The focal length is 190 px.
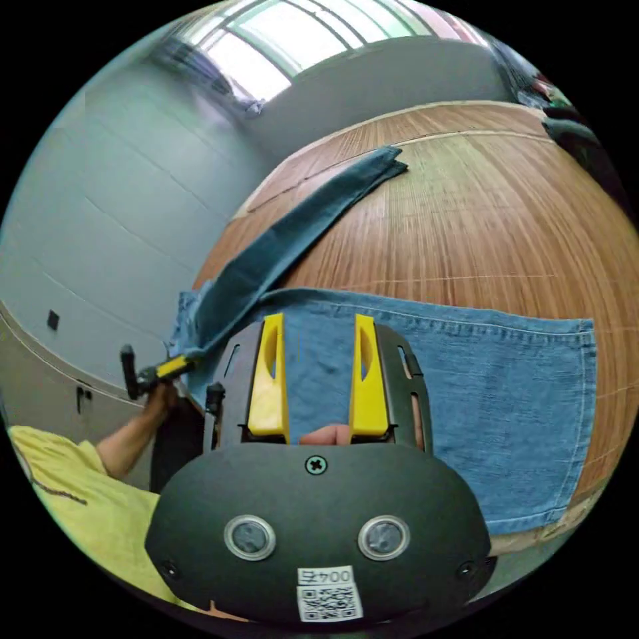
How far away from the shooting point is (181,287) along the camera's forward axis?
109.2 centimetres

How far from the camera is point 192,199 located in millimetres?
1003

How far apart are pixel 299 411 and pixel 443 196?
0.391 m

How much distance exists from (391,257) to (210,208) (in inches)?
59.16

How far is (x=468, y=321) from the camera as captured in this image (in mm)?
150

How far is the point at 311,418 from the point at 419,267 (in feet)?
0.730

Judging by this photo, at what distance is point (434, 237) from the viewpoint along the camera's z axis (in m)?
0.209

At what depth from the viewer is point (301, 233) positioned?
0.355m

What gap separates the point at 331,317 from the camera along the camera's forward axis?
0.244 m

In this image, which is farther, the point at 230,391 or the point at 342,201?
the point at 342,201

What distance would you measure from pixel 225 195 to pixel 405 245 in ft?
5.220

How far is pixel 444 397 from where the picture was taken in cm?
13.8

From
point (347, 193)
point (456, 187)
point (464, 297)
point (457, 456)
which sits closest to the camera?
point (457, 456)

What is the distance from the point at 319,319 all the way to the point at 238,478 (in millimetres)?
221

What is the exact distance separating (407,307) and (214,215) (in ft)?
5.077

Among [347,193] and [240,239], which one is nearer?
[347,193]

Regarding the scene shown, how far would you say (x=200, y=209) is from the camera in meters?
1.075

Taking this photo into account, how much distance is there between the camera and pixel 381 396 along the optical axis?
2.76 inches

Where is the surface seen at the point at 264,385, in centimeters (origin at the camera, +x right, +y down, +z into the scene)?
(-2.2, 2.6, 7.5)

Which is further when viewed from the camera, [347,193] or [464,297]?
[347,193]

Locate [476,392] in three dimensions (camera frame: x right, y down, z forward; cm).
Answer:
(14.2, 6.2, 12.3)

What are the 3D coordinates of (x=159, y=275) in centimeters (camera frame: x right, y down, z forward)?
(-104.0, -31.0, 95.0)

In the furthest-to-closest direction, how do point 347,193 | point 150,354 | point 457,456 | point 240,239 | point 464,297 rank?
point 150,354, point 240,239, point 347,193, point 464,297, point 457,456
